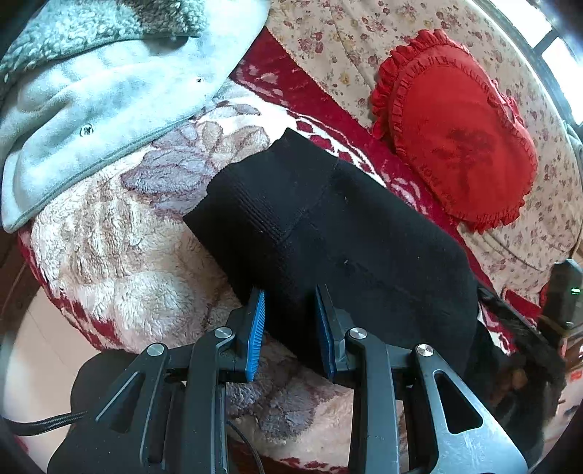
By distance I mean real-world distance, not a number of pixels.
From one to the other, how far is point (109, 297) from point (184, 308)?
0.056 metres

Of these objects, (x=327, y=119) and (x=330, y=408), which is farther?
(x=327, y=119)

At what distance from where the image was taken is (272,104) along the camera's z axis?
0.240 meters

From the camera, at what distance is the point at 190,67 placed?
16.8cm

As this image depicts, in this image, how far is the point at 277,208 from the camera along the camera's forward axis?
0.119 m

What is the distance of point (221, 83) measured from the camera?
0.654ft

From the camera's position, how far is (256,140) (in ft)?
0.616

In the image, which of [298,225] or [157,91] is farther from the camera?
[157,91]

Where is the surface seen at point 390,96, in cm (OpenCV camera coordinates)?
(19.2, -26.9, 32.9)

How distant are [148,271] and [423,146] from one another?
0.432 meters

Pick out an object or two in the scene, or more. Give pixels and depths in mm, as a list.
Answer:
- black pants [328, 226]: 135 mm
- plush blanket [120, 237]: 118 mm

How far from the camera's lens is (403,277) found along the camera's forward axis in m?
0.141

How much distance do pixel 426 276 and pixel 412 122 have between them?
31.2cm

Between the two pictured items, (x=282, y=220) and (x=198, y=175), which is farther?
(x=198, y=175)

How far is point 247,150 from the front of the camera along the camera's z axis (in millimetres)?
180

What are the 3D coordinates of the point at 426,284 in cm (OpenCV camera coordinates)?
(10.3, 3.3, 14.3)

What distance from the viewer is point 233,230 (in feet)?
0.376

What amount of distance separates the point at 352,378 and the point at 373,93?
47.3 cm
